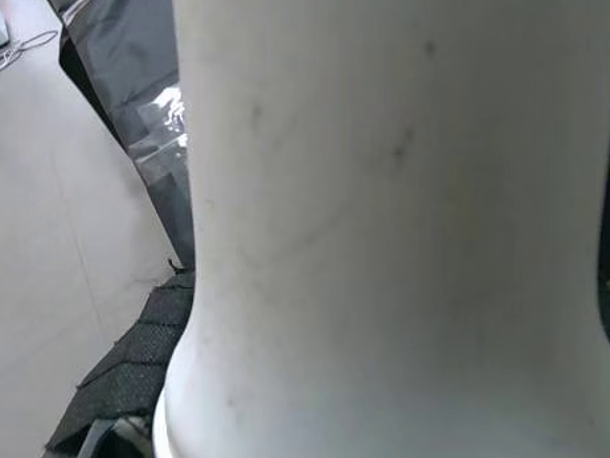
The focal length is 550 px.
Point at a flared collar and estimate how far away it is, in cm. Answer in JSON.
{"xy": [406, 457], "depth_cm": 5.5}
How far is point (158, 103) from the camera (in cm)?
37.1
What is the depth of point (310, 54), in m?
0.048
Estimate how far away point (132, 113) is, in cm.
37.7
